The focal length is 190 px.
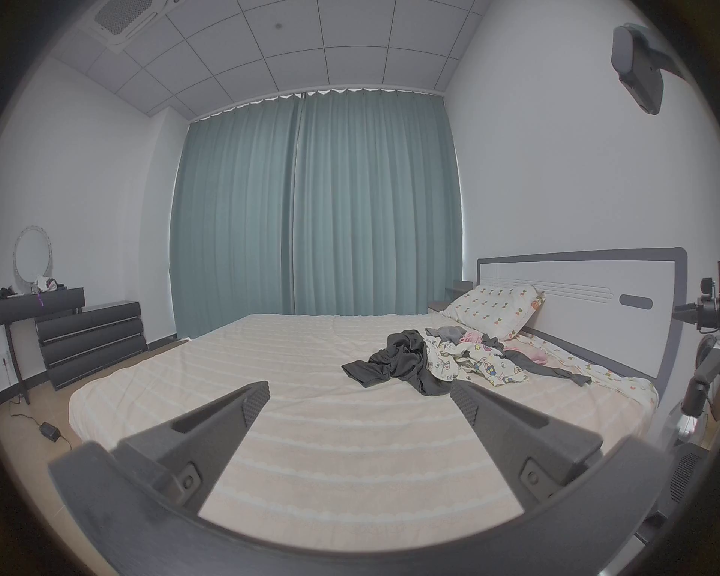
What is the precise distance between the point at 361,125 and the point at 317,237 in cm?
130.8

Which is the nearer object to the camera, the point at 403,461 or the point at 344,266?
the point at 403,461

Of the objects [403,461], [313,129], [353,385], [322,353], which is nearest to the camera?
[403,461]

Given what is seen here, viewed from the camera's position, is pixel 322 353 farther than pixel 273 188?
No

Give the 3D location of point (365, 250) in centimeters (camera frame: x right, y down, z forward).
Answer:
(6.4, -34.2, 177.4)

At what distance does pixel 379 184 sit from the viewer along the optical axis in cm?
172.2

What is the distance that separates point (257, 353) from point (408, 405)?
679 millimetres

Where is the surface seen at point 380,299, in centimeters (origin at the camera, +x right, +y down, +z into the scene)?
(20.2, 11.3, 180.9)

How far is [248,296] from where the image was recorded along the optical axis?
71.09 inches

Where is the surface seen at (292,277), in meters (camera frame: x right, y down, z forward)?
(-0.625, -0.091, 1.780)

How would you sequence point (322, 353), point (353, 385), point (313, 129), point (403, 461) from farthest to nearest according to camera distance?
point (313, 129) > point (322, 353) > point (353, 385) > point (403, 461)

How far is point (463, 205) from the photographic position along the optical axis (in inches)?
67.05

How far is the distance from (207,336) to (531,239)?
200.7cm

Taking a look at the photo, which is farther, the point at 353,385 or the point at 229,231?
the point at 229,231

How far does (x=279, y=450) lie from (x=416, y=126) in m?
2.593

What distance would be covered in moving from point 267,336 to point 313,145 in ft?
6.041

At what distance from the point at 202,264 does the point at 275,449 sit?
221.4cm

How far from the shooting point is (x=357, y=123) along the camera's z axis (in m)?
1.669

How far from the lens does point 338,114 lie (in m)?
1.656

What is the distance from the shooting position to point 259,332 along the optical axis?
1.087m

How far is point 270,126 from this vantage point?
5.406 ft

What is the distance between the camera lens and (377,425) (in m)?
0.398

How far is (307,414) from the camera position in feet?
1.410
